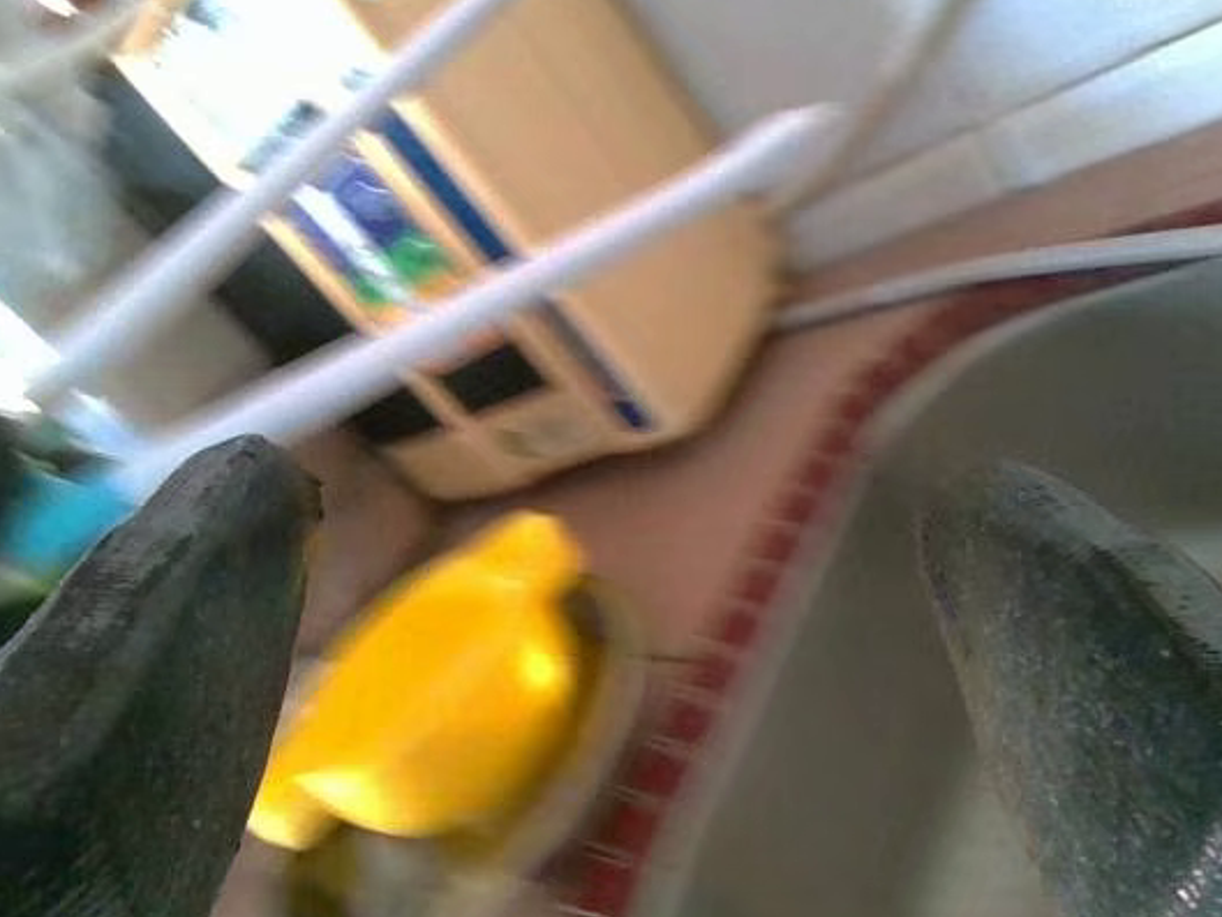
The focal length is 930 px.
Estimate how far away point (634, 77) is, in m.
0.430
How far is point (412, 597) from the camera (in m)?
0.369
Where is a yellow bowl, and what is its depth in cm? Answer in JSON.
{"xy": [442, 705], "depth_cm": 28.7}
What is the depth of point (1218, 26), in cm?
33.5
